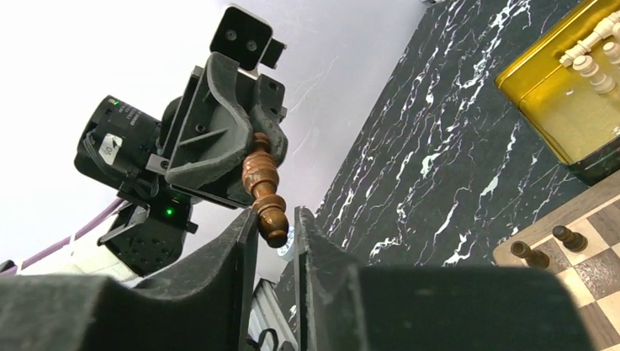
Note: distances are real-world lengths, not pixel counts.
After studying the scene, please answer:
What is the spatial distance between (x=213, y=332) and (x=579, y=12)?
1.612ft

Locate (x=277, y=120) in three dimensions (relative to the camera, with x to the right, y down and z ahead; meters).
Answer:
(-0.022, -0.036, 0.240)

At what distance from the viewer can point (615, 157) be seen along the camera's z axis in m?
0.302

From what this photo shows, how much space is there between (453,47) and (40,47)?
72.6cm

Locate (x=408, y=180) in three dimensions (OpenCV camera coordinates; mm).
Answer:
(152, 8, 575)

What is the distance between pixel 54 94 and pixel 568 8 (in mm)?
810

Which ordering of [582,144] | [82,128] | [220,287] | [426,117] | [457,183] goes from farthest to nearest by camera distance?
[82,128] → [426,117] → [457,183] → [582,144] → [220,287]

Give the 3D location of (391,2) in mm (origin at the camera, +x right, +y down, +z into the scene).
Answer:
(183, -389, 824)

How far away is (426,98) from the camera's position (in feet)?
2.102

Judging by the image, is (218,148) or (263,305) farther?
(263,305)

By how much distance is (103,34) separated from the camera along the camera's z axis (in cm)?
64.6

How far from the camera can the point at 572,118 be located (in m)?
0.388

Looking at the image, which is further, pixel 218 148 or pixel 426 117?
pixel 426 117

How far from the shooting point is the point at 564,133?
38.7 centimetres

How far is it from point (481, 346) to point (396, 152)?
623 millimetres

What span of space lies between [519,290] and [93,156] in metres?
0.328

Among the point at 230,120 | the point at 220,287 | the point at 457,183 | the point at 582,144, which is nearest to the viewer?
the point at 220,287

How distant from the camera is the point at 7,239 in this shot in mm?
651

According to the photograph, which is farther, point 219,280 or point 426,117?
point 426,117

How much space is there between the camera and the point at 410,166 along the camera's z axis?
0.589m

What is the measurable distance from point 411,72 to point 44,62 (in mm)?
680

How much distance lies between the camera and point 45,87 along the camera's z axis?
2.062ft

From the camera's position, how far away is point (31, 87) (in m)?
0.621
